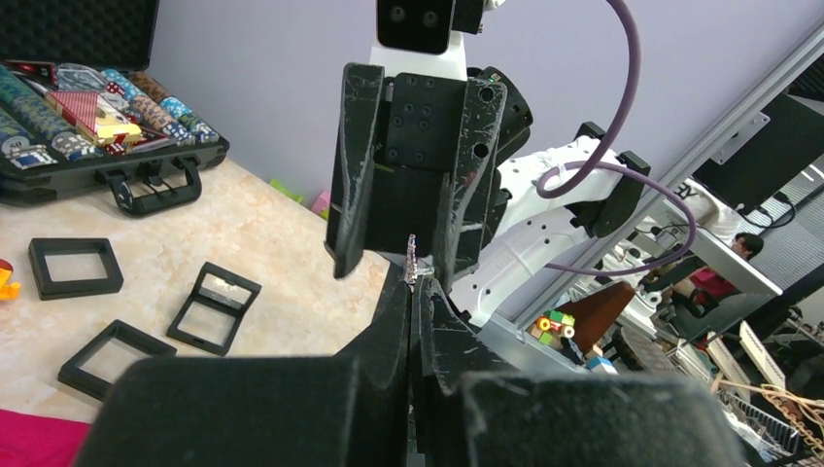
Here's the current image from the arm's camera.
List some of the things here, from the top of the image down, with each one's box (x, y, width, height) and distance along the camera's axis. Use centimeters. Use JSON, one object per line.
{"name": "black poker case", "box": [0, 0, 229, 217], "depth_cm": 64.8}
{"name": "black monitor", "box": [693, 94, 131, 121], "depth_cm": 79.5}
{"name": "poker chip", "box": [6, 145, 51, 25], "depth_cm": 47.1}
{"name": "black square frame", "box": [28, 238, 95, 63], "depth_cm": 43.7}
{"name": "orange toy", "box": [0, 259, 20, 42], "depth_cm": 39.2}
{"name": "black square frame", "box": [166, 262, 95, 94], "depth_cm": 52.7}
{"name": "black office chair", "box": [669, 294, 101, 49], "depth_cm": 311.5}
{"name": "colorful toy vehicle", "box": [535, 310, 40, 29], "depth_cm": 96.7}
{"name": "black square frame", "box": [57, 320, 120, 81], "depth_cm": 37.4}

